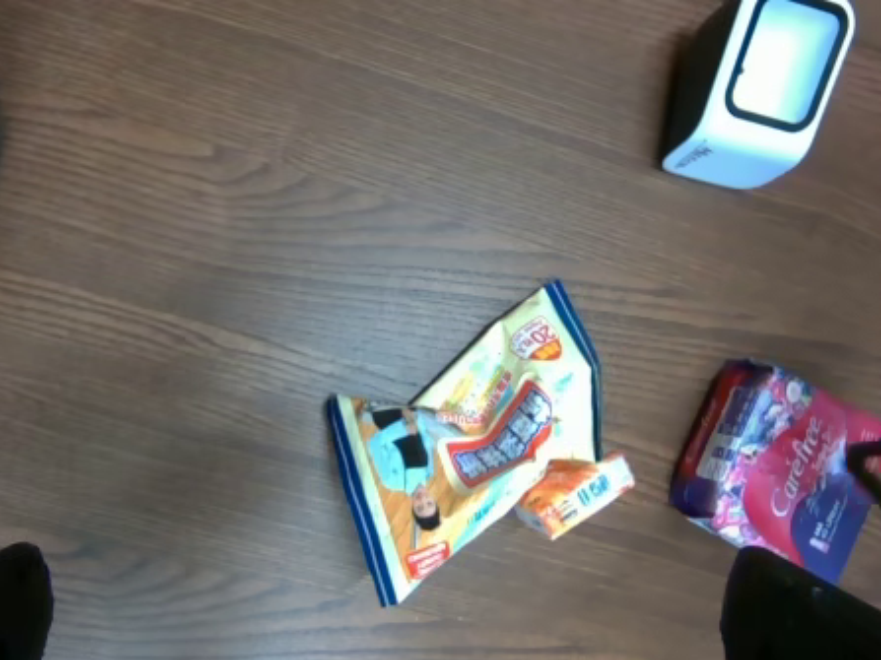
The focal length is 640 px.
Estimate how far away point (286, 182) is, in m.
0.456
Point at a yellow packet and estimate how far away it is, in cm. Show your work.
Position in the image: (446, 456)
Opposite edges: (353, 507), (600, 375)
Size in the image = √((600 − 353)² + (507 − 375)²) = 280 px
Real size ≈ 19.7 cm
Distance = focal length × real size ÷ size in the image = 640 × 19.7 ÷ 280 = 45.0 cm
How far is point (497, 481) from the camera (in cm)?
40.1
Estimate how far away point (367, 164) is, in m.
0.467
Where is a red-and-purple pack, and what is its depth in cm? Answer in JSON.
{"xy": [765, 489], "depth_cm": 44.8}
